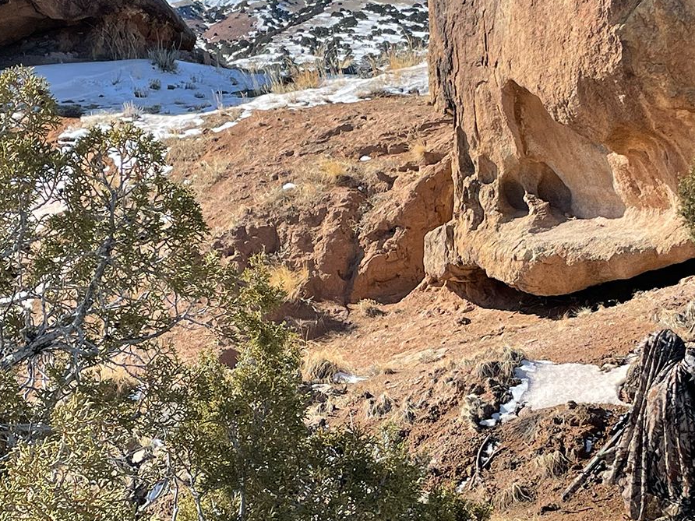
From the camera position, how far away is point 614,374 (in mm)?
6295

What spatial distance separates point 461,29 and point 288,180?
4.20 metres

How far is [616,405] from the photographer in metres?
5.83

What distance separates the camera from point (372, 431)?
6665 millimetres

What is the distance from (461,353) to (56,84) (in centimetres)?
1204

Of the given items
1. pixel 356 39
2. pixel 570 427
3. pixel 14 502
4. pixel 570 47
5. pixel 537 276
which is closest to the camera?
pixel 14 502

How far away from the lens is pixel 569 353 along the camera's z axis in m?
6.90

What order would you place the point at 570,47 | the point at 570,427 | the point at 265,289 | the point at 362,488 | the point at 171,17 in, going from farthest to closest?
the point at 171,17
the point at 570,47
the point at 570,427
the point at 265,289
the point at 362,488

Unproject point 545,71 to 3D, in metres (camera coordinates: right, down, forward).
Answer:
(1.72, -1.65, 7.38)

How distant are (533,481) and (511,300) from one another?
420 centimetres

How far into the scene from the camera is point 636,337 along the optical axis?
672 centimetres

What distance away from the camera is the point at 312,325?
10036 millimetres

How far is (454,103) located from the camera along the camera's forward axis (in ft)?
31.4

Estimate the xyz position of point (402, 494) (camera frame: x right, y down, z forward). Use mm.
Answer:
(198, 844, 3067)

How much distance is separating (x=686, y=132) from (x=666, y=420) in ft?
10.7

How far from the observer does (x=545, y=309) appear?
8718 millimetres

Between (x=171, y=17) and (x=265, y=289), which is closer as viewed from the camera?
(x=265, y=289)

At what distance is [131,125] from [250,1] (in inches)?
2031

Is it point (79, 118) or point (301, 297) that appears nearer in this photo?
point (301, 297)

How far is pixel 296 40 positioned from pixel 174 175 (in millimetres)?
18255

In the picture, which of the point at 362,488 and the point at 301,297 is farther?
the point at 301,297

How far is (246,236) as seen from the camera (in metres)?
11.5

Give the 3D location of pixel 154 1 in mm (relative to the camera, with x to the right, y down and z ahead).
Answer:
(-4177, -5644, 19328)
